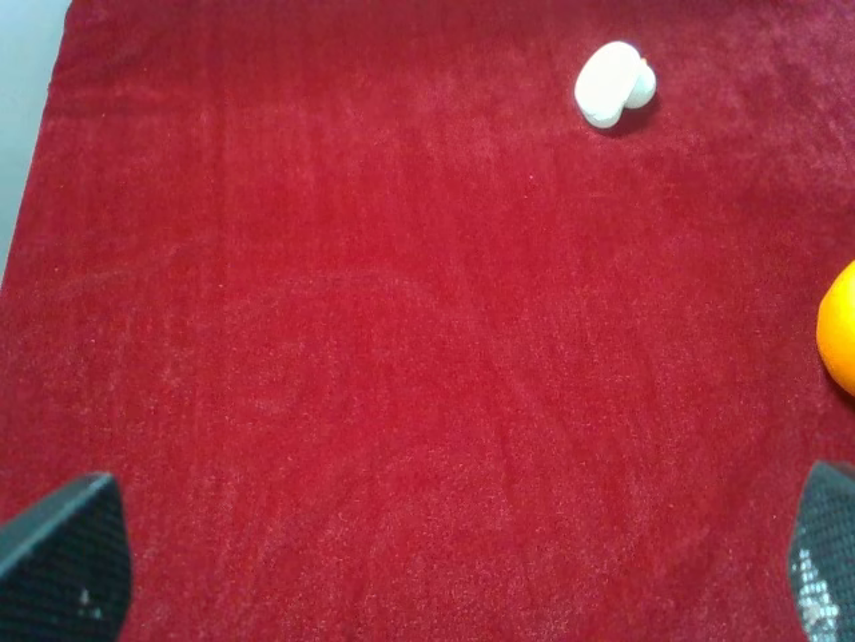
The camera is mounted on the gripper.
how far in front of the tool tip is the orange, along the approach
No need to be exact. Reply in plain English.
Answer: Along where the gripper points, the separation between its tips and the orange is 25 centimeters.
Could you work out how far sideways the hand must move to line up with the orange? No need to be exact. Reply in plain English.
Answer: To be in line with the orange, the fingertips should slide 19 centimeters to the right.
